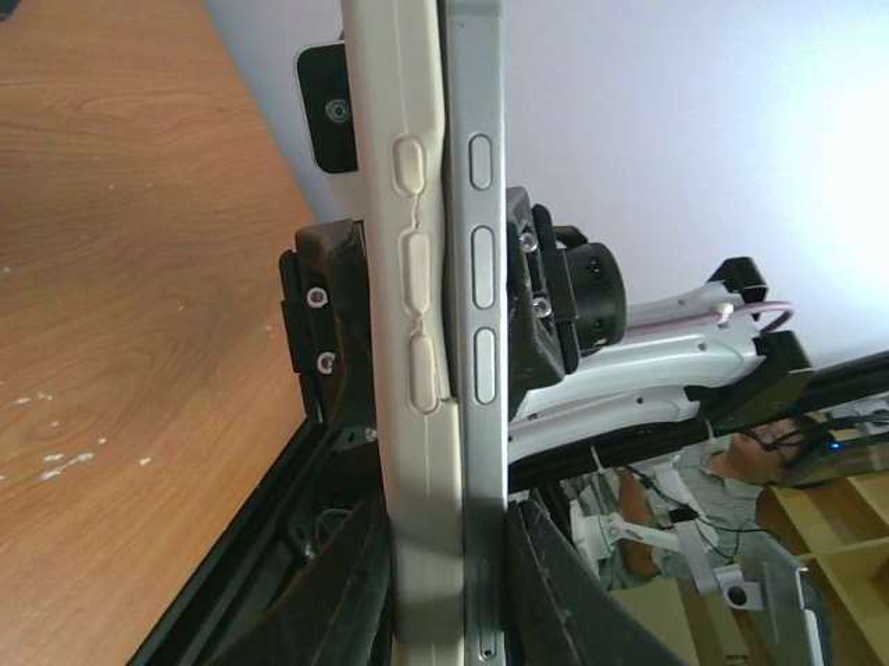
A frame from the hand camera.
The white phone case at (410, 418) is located 0.03 m from the end effector's fingertips.
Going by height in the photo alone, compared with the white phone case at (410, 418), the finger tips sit lower.
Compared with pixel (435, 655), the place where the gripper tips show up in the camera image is higher.
